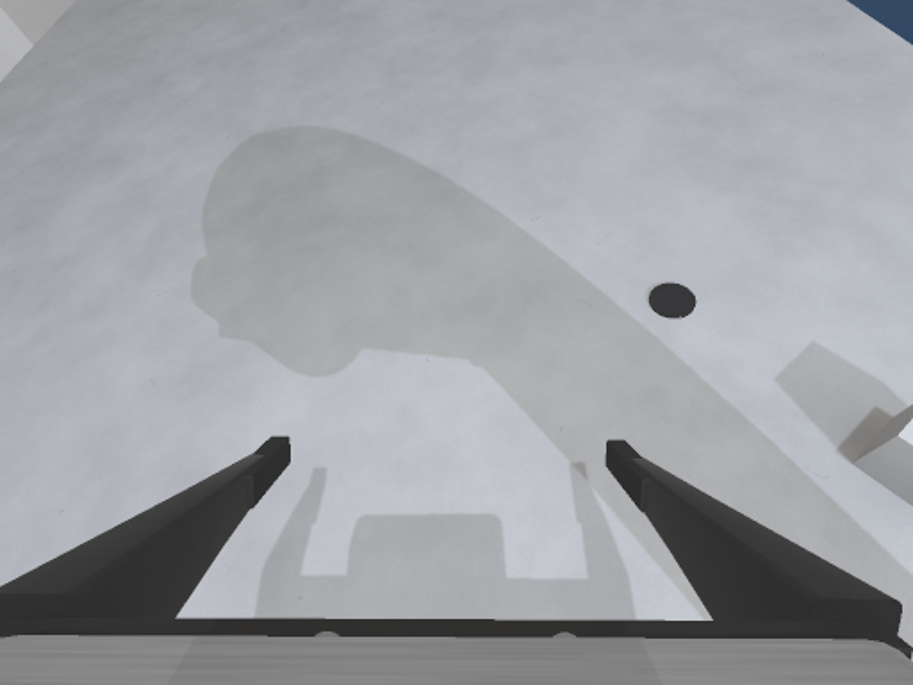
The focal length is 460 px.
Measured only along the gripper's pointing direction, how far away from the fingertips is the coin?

The coin is 9.2 centimetres ahead.

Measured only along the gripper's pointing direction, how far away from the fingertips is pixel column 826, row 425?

Pixel column 826, row 425 is 3.7 centimetres ahead.

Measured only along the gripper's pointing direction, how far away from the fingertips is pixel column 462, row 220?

Pixel column 462, row 220 is 16.6 centimetres ahead.

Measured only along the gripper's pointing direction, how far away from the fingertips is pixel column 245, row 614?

Pixel column 245, row 614 is 2.2 centimetres ahead.

